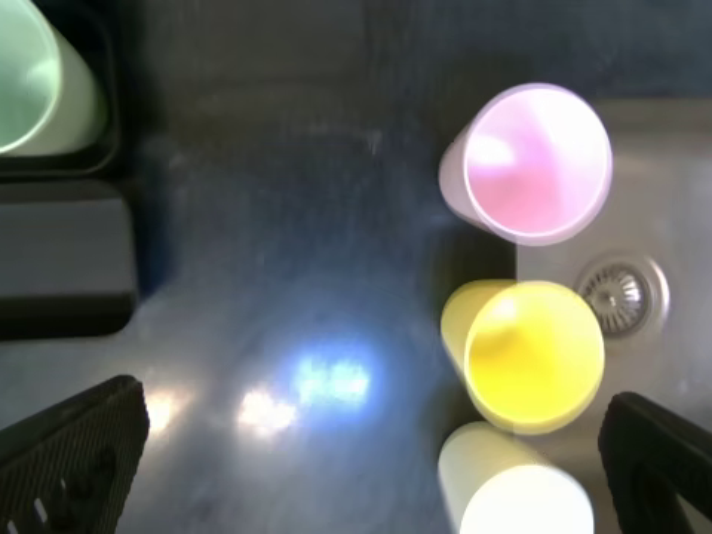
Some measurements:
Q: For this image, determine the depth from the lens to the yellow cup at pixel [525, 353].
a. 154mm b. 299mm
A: b
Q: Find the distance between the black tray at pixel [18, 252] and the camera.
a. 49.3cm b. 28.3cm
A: b
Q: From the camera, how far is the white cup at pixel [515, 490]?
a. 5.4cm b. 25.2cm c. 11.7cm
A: b
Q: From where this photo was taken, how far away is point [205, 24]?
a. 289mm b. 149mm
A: a
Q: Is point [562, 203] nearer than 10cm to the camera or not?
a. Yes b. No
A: b
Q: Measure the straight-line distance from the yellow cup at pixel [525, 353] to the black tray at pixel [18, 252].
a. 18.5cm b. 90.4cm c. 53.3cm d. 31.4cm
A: d
